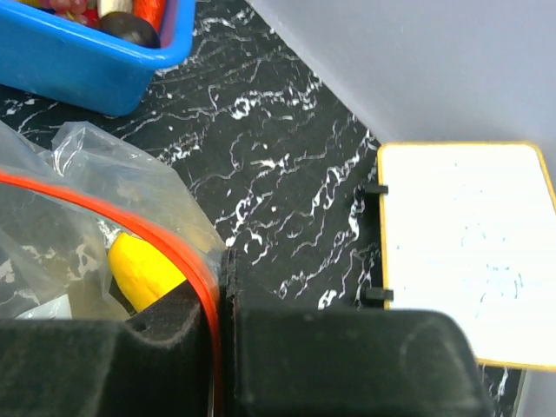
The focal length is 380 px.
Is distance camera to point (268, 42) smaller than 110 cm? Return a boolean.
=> true
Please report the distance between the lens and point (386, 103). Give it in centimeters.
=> 61.4 cm
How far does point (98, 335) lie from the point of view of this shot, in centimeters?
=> 3.3 cm
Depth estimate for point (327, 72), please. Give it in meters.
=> 0.628 m
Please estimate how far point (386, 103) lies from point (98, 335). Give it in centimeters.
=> 63.5 cm
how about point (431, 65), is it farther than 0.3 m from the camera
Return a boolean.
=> true
